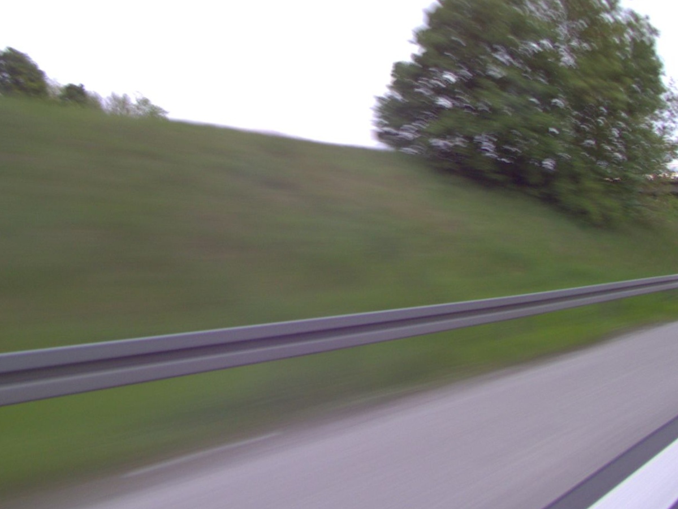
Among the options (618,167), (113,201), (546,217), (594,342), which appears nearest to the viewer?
(594,342)

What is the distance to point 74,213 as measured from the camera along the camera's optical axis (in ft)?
28.6

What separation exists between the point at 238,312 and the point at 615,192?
27.6 meters

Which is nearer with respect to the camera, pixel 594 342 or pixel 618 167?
pixel 594 342

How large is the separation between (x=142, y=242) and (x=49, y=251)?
155cm

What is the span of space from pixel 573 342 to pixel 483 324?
1.46m

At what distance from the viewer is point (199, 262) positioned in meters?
9.53

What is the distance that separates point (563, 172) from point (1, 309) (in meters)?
25.3

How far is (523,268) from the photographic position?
16381mm

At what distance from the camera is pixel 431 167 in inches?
966

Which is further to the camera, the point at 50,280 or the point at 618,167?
the point at 618,167

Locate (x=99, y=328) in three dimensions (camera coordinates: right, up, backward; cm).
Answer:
(-301, -89, -680)

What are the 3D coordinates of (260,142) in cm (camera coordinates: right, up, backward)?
(-246, 336, -1731)

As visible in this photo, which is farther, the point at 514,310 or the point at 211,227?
the point at 211,227

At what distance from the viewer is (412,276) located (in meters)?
12.7

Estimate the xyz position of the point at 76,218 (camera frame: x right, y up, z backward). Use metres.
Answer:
(-4.19, 0.54, -8.56)

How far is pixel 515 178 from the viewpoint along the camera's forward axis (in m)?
26.6

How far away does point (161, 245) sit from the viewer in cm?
919

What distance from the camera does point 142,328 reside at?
7272 millimetres

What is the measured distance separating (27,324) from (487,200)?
1942 centimetres

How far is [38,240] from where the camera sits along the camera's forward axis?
799 cm

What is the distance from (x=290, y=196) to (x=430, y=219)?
4473 millimetres

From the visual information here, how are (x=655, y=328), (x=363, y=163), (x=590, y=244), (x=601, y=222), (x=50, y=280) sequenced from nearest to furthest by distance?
(x=50, y=280) → (x=655, y=328) → (x=363, y=163) → (x=590, y=244) → (x=601, y=222)
